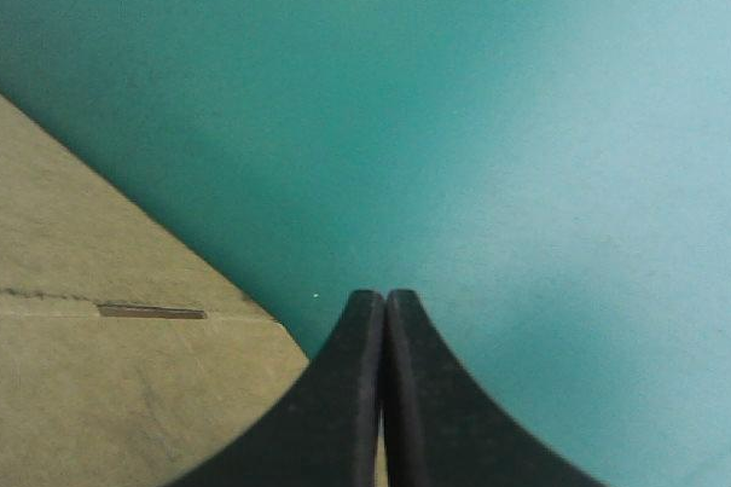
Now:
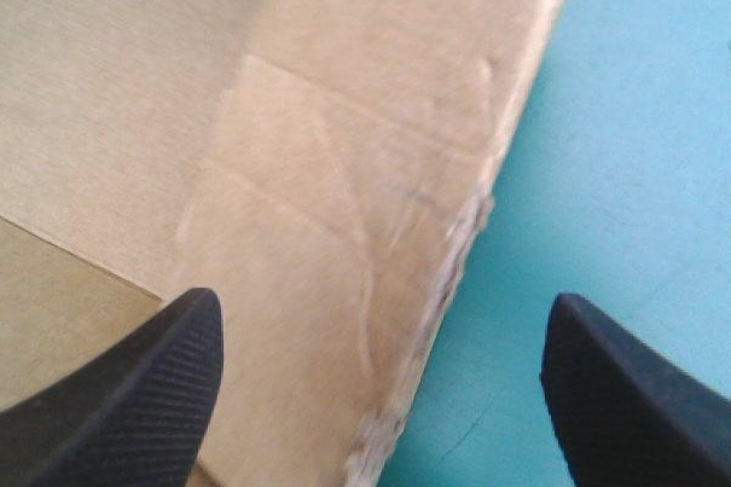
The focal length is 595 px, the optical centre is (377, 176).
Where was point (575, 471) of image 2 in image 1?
on the gripper
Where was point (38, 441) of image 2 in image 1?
on the gripper
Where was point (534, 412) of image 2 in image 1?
out of view
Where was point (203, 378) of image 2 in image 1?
on the gripper
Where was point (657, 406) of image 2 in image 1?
on the gripper
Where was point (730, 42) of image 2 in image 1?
out of view
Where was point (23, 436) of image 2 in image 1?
on the gripper
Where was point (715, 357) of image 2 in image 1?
out of view
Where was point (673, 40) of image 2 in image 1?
out of view
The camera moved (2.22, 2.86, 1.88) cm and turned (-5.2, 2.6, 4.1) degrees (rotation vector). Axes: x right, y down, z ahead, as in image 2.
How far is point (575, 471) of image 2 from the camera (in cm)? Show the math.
Match in image 1: it moves with the camera, so can't triangulate
Estimated depth ~ 10.6 cm
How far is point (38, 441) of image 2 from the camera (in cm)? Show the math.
Match in image 1: it moves with the camera, so can't triangulate
Estimated depth ~ 6.8 cm
